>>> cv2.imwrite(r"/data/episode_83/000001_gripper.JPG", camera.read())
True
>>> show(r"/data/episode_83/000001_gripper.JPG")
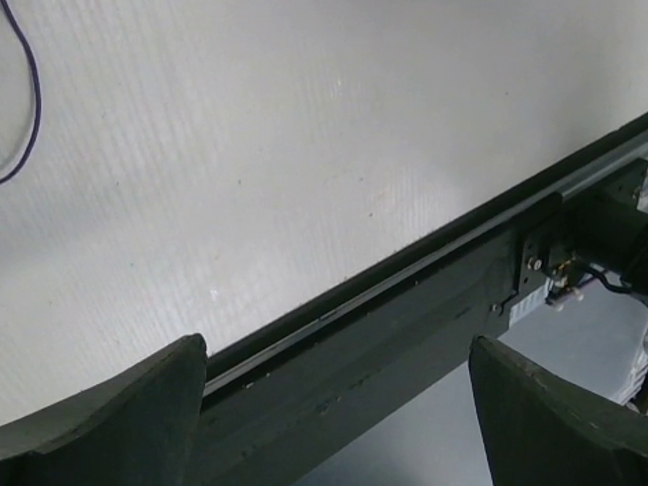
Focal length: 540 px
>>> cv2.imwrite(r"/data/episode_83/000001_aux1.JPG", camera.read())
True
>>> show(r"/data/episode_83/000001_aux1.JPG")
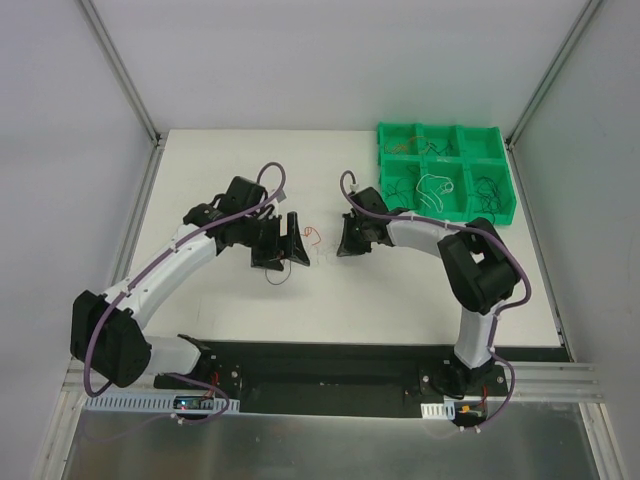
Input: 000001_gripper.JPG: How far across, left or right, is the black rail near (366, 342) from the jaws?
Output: Right by 2.0 cm
